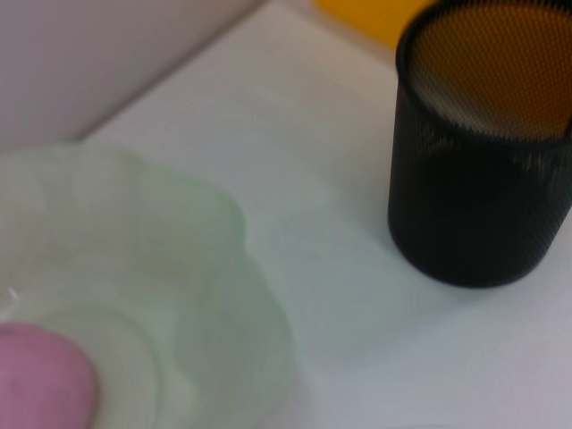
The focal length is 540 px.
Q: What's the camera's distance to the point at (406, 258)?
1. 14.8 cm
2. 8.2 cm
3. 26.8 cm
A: 3. 26.8 cm
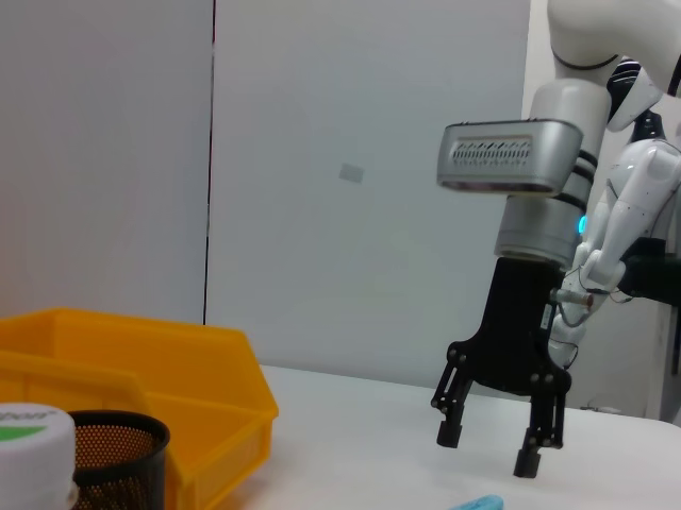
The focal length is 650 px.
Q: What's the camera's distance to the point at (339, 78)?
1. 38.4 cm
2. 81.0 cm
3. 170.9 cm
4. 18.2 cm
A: 2. 81.0 cm
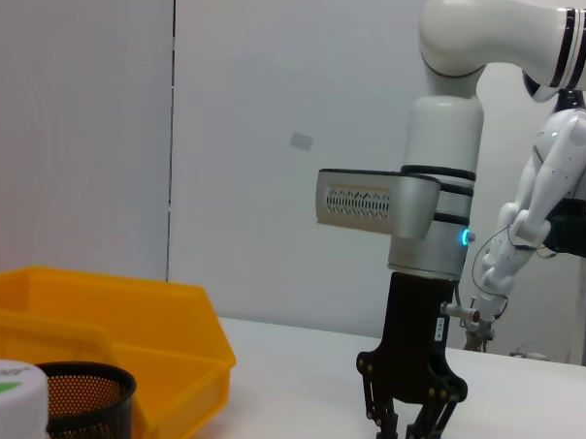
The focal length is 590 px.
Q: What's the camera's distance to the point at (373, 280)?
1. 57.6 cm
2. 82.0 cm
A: 2. 82.0 cm
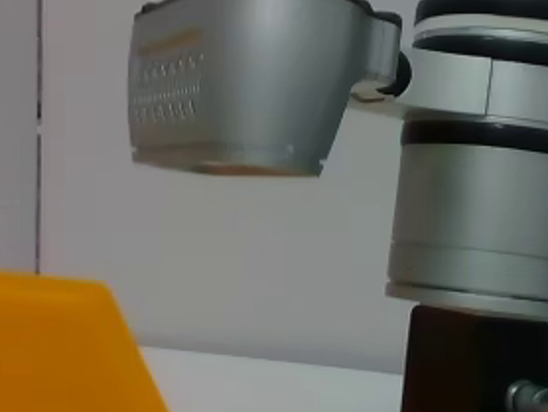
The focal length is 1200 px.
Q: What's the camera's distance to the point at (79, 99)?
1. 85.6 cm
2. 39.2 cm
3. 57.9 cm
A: 1. 85.6 cm
